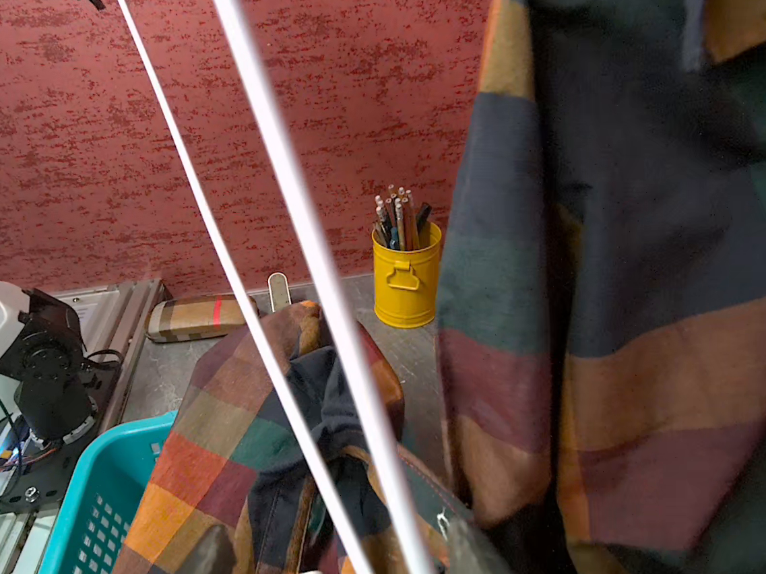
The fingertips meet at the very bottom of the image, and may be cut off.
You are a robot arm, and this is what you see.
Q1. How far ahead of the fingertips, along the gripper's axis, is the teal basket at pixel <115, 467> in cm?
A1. 21.5 centimetres

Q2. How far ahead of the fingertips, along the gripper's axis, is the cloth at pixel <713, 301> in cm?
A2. 12.7 centimetres

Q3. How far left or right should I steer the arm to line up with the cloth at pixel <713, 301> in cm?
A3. right: 17.5 centimetres

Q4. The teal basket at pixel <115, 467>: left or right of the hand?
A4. left

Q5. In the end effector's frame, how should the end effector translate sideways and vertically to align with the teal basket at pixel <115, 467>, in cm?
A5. left: 18.4 centimetres, down: 20.1 centimetres

